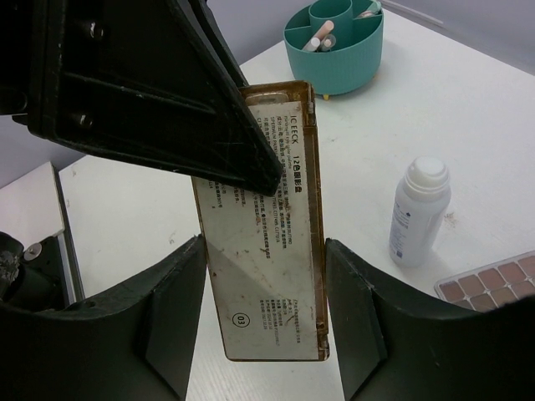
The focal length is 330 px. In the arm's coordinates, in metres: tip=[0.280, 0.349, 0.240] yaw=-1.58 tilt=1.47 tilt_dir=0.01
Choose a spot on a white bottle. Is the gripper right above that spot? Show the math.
White bottle: pixel (422, 191)
Where the gripper would land: (264, 245)
Gap right in the image ≈ 0.102 m
Gap up in the image ≈ 0.083 m
Image right, in the arm's axes = (cos(yaw), sin(yaw)) = (cos(-1.58), sin(-1.58)) = (-0.009, -1.000)
Image up, in the arm's axes = (-sin(yaw), cos(yaw)) = (1.000, -0.009)
Move = gap right × image right + gap up × image up = 0.102 × (-0.009, -1.000) + 0.083 × (1.000, -0.009) = (0.082, -0.103) m
Target = tip + move = (0.280, 0.349) + (0.082, -0.103) = (0.362, 0.246) m
Length of the move = √(0.082² + (-0.103)²) = 0.132 m
Lined up (within 0.02 m)? 0.132 ≥ 0.02, so no
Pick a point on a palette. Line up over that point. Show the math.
Palette: pixel (483, 288)
Where the gripper would land: (264, 245)
Gap right in the image ≈ 0.171 m
Gap up in the image ≈ 0.048 m, after correcting for the viewing angle (in raw pixels, the point is below the landing spot)
Image right, in the arm's axes = (cos(yaw), sin(yaw)) = (cos(-1.58), sin(-1.58)) = (-0.009, -1.000)
Image up, in the arm's axes = (-sin(yaw), cos(yaw)) = (1.000, -0.009)
Move = gap right × image right + gap up × image up = 0.171 × (-0.009, -1.000) + 0.048 × (1.000, -0.009) = (0.046, -0.171) m
Target = tip + move = (0.280, 0.349) + (0.046, -0.171) = (0.326, 0.178) m
Length of the move = √(0.046² + (-0.171)²) = 0.177 m
Lined up before the move (within 0.02 m)? 0.177 ≥ 0.02, so no
